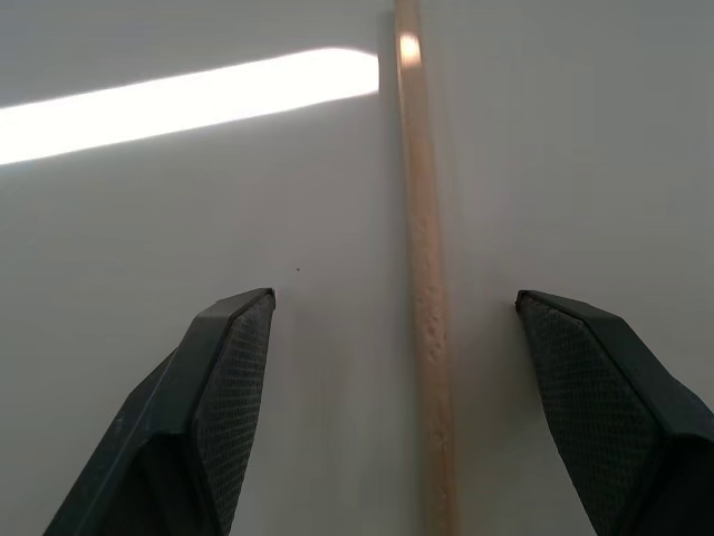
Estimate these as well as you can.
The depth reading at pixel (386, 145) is 12.7 cm.
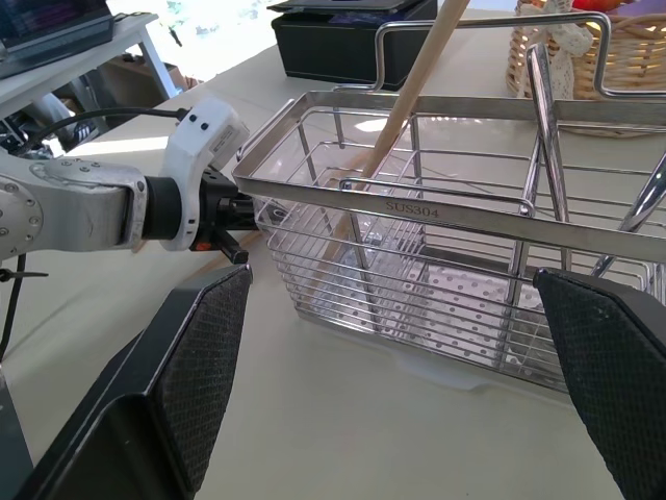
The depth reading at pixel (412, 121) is 23.3 cm.
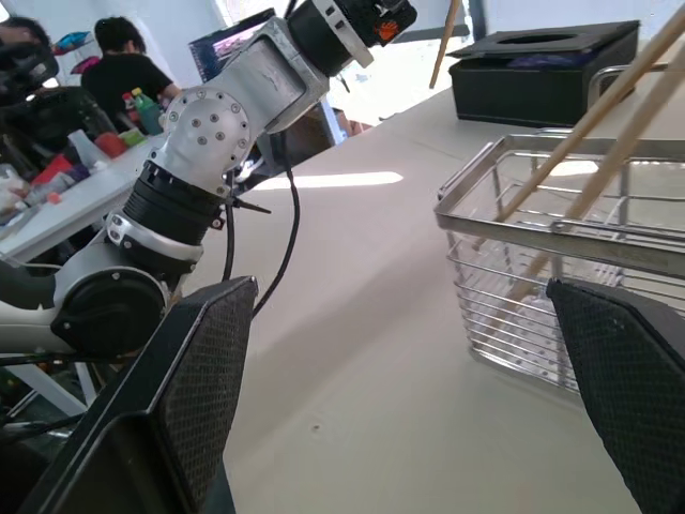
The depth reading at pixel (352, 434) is 29.5 cm.
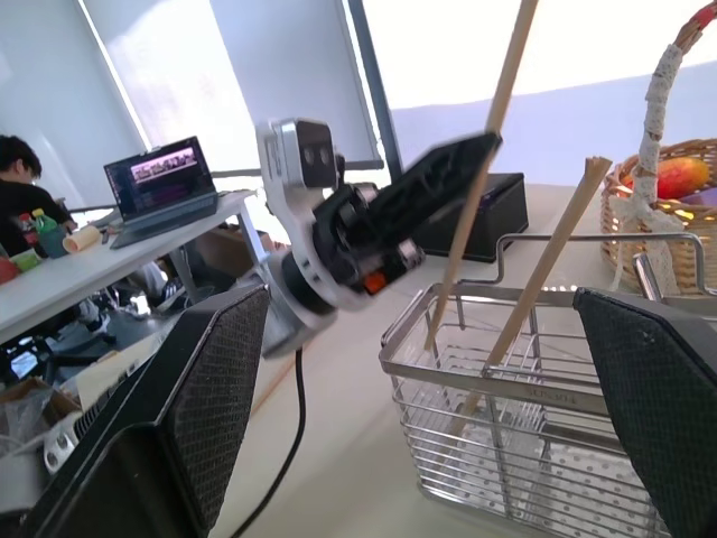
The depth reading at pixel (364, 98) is 114.1 cm.
